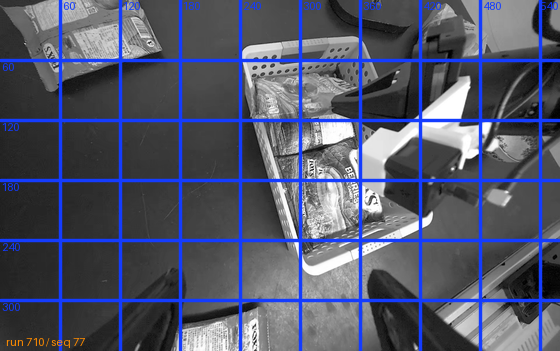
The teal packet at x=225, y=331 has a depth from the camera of 10 inches.
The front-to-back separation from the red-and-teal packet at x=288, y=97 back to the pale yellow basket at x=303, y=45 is 2 inches.
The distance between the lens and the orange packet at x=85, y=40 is 11 inches.
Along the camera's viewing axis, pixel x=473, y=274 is 14 inches out.
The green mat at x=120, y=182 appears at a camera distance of 11 inches.
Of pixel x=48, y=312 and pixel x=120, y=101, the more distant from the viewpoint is pixel x=120, y=101.
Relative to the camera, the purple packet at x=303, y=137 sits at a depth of 12 inches.
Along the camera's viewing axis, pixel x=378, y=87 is 8 inches out.
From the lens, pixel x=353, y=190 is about 11 inches away.
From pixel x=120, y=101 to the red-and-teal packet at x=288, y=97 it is 10 inches.
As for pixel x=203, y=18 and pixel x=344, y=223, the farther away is pixel x=203, y=18.
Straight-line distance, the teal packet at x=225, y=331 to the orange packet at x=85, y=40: 17 inches.
